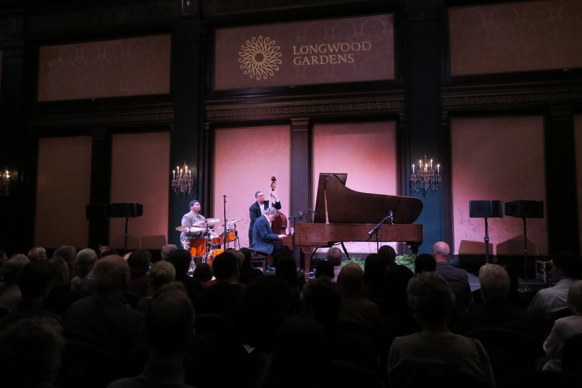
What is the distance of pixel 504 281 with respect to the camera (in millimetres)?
2473

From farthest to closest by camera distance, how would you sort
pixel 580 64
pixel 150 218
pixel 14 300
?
1. pixel 150 218
2. pixel 580 64
3. pixel 14 300

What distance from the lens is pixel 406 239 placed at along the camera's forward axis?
6.72 meters

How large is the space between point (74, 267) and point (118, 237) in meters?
5.80

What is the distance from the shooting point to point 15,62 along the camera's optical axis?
33.4 feet

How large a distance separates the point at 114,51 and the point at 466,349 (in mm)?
10408

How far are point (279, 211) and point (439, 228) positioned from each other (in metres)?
3.10

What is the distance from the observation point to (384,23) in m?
8.90

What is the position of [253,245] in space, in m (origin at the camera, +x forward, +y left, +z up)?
(7.05, 0.61, -0.83)

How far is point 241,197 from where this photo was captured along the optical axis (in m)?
9.37

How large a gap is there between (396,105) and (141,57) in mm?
5777

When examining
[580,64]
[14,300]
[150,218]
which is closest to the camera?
[14,300]

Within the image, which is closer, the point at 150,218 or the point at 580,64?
the point at 580,64

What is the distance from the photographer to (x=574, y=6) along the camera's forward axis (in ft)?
27.0

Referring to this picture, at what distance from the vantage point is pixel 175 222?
925cm

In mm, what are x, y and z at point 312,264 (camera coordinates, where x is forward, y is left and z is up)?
(8758, -431, -1410)

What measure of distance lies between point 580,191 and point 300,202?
17.2 ft

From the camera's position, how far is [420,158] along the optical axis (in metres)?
8.39

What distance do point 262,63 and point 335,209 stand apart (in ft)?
13.5

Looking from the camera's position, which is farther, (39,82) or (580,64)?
(39,82)

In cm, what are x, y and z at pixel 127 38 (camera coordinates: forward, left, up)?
(1005, 375, 358)

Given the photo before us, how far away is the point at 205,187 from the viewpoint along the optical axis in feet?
30.7

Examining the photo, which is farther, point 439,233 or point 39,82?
point 39,82
